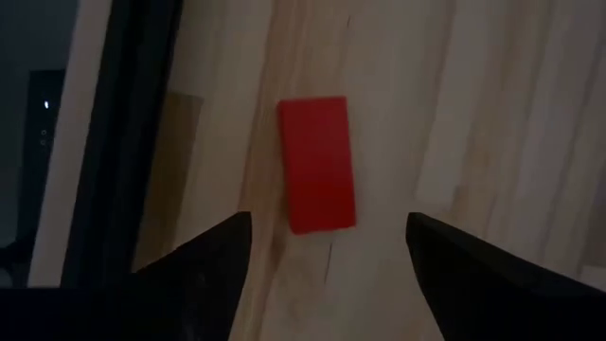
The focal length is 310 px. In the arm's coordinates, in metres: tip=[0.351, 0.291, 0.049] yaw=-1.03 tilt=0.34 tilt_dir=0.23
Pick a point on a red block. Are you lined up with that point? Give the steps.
Red block: pixel (317, 163)
Where the gripper would land: (321, 214)
Gap right in the picture ≈ -0.001 m
Gap up in the picture ≈ 0.023 m
Picture right, in the arm's axes = (cos(yaw), sin(yaw)) = (cos(-1.03), sin(-1.03)) = (0.515, -0.857)
Picture up, in the arm's axes = (-sin(yaw), cos(yaw)) = (0.857, 0.515)
Move = gap right × picture right + gap up × picture up = -0.001 × (0.515, -0.857) + 0.023 × (0.857, 0.515) = (0.019, 0.013) m
New position = tip + move = (0.351, 0.291) + (0.019, 0.013) = (0.370, 0.304) m
Length of the move = √(0.019² + 0.013²) = 0.023 m
Lined up (within 0.02 m)? 0.023 ≥ 0.02, so no
